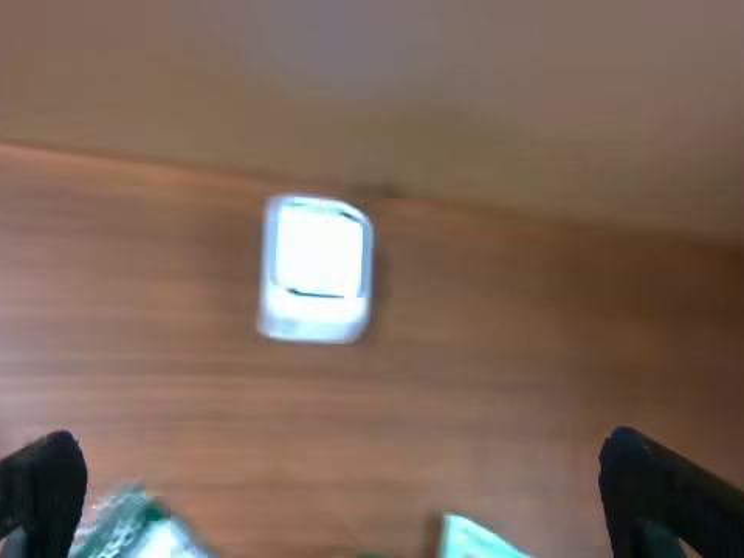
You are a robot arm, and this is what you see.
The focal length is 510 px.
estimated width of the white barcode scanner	4.2 inches
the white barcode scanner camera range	18.3 inches
